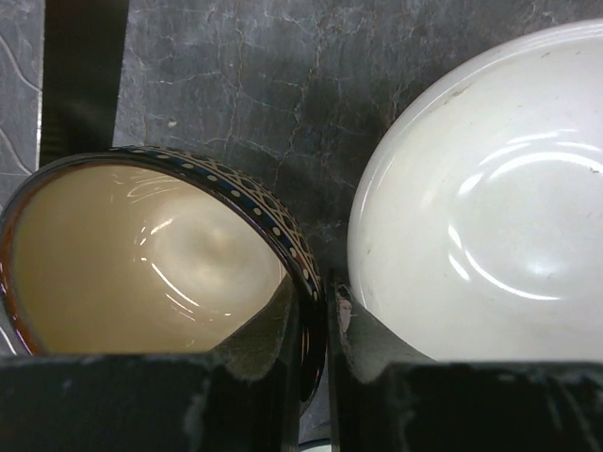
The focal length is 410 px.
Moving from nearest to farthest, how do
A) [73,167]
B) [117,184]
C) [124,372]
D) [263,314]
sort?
[124,372], [263,314], [73,167], [117,184]

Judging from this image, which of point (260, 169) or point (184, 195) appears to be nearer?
point (184, 195)

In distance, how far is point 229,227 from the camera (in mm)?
153

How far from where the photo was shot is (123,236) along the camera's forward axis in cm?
15.8

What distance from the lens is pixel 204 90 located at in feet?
0.63

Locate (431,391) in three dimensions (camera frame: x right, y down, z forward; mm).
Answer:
(10, 13, 31)

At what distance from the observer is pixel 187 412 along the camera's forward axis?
31 mm

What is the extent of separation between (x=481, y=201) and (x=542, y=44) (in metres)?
0.06

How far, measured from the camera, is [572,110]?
0.365ft

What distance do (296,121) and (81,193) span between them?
0.09 m

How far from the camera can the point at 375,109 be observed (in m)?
0.16

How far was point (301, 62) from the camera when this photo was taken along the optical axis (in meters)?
0.17

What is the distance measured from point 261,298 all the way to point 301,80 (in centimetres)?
9.2

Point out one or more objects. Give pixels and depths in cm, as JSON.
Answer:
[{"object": "white bowl", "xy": [555, 217], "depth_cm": 13.7}, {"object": "tan bowl", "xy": [140, 273], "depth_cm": 16.4}]

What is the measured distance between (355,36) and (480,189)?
0.249 ft

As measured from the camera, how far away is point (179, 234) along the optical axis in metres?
0.16

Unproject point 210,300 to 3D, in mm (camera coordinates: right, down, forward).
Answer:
(-37, 31, 167)

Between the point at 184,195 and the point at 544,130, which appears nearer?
the point at 544,130
